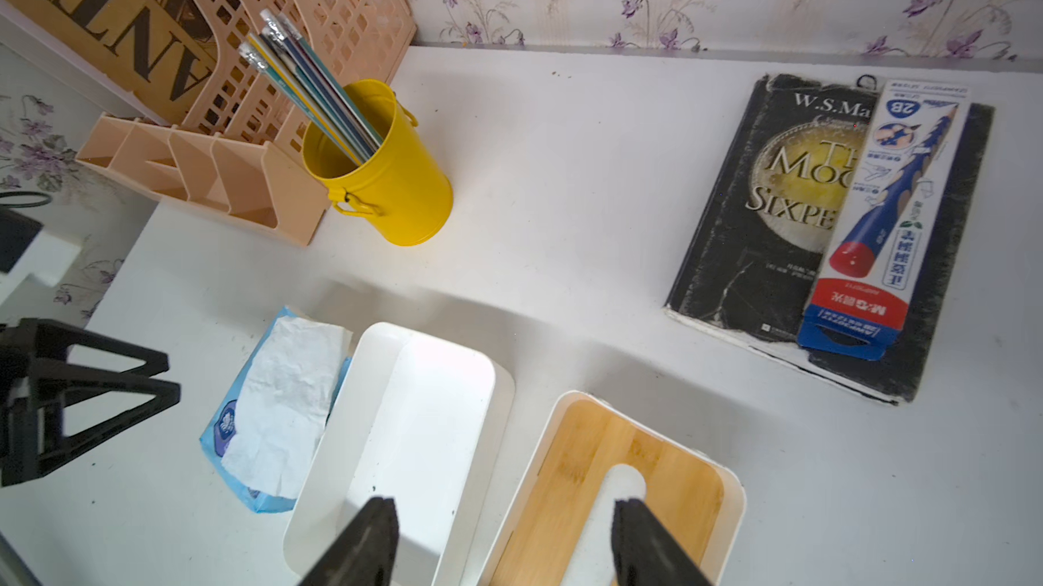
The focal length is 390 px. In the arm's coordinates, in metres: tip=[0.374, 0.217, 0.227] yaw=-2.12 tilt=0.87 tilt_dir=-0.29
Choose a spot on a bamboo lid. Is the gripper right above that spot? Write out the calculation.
Bamboo lid: pixel (597, 494)
Spot straight below the gripper: (580, 478)
Error right in the image ~ 0.012 m
Error up in the image ~ -0.009 m
Image right, in the arm's axes = (cos(yaw), sin(yaw)) = (cos(-2.12), sin(-2.12)) = (-0.522, -0.853)
Image up, in the arm's axes = (-sin(yaw), cos(yaw)) = (0.853, -0.522)
Move = error right * image right + error up * image up = 0.012 * (-0.522, -0.853) + (-0.009) * (0.853, -0.522) = (-0.014, -0.006) m
Target = tip + move = (0.374, 0.217) + (-0.014, -0.006) = (0.360, 0.211) m
Length of the move = sqrt((-0.014)**2 + (-0.006)**2) = 0.015 m
Lined up (within 0.02 m)? 0.015 < 0.02, so yes
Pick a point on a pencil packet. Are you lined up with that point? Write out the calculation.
Pencil packet: pixel (878, 219)
Spot straight below the gripper: (580, 478)
Error right in the image ~ 0.212 m
Error up in the image ~ 0.156 m
Image right, in the arm's axes = (cos(yaw), sin(yaw)) = (cos(-2.12), sin(-2.12)) = (-0.522, -0.853)
Image up, in the arm's axes = (-sin(yaw), cos(yaw)) = (0.853, -0.522)
Move = error right * image right + error up * image up = 0.212 * (-0.522, -0.853) + 0.156 * (0.853, -0.522) = (0.022, -0.262) m
Target = tip + move = (0.374, 0.217) + (0.022, -0.262) = (0.396, -0.045) m
Length of the move = sqrt(0.022**2 + (-0.262)**2) = 0.263 m
Lined up (within 0.02 m)? 0.263 >= 0.02, so no
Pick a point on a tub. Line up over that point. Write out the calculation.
Tub: pixel (414, 434)
Spot straight below the gripper: (580, 478)
Error right in the image ~ -0.145 m
Error up in the image ~ 0.031 m
Image right, in the arm's axes = (cos(yaw), sin(yaw)) = (cos(-2.12), sin(-2.12)) = (-0.522, -0.853)
Image up, in the arm's axes = (-sin(yaw), cos(yaw)) = (0.853, -0.522)
Move = error right * image right + error up * image up = -0.145 * (-0.522, -0.853) + 0.031 * (0.853, -0.522) = (0.102, 0.108) m
Target = tip + move = (0.374, 0.217) + (0.102, 0.108) = (0.476, 0.325) m
Length of the move = sqrt(0.102**2 + 0.108**2) = 0.149 m
Lined up before moving (within 0.02 m)? 0.149 >= 0.02, so no
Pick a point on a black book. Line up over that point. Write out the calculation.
Black book: pixel (823, 225)
Spot straight below the gripper: (580, 478)
Error right in the image ~ 0.190 m
Error up in the image ~ 0.165 m
Image right, in the arm's axes = (cos(yaw), sin(yaw)) = (cos(-2.12), sin(-2.12)) = (-0.522, -0.853)
Image up, in the arm's axes = (-sin(yaw), cos(yaw)) = (0.853, -0.522)
Move = error right * image right + error up * image up = 0.190 * (-0.522, -0.853) + 0.165 * (0.853, -0.522) = (0.042, -0.248) m
Target = tip + move = (0.374, 0.217) + (0.042, -0.248) = (0.416, -0.031) m
Length of the move = sqrt(0.042**2 + (-0.248)**2) = 0.252 m
Lined up before moving (within 0.02 m)? 0.252 >= 0.02, so no
